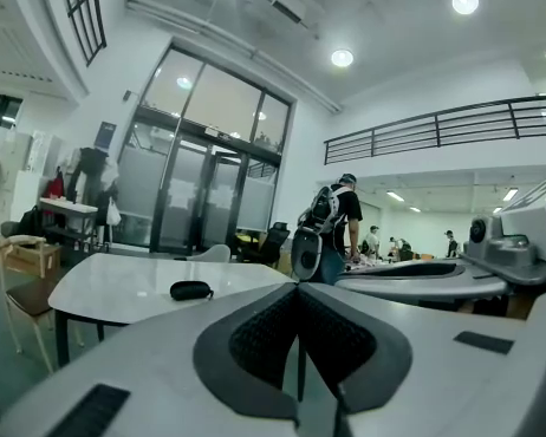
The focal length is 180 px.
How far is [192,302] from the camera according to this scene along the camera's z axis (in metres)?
0.653

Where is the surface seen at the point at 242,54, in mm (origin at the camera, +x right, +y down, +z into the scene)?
(-799, -3680, 3099)

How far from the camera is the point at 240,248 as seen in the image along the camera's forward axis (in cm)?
382.0

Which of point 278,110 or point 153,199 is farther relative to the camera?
point 278,110

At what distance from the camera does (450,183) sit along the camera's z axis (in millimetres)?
2518

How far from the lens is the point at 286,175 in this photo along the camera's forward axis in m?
4.144

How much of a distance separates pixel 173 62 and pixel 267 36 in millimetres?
2204

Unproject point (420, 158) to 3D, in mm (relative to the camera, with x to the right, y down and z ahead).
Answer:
(2695, -1050, 2523)

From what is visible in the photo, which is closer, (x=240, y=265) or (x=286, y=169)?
(x=240, y=265)

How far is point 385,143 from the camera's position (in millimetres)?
3217

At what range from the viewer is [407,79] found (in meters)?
2.734

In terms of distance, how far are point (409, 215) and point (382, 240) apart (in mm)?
1360

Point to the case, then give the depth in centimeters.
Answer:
[190, 292], 66.1 centimeters

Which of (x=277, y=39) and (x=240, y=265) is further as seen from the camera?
(x=277, y=39)

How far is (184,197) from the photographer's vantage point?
3.412 meters

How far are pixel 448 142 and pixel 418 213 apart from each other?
11.911 ft

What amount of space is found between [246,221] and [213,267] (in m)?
3.039

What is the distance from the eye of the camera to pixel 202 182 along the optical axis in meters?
3.549
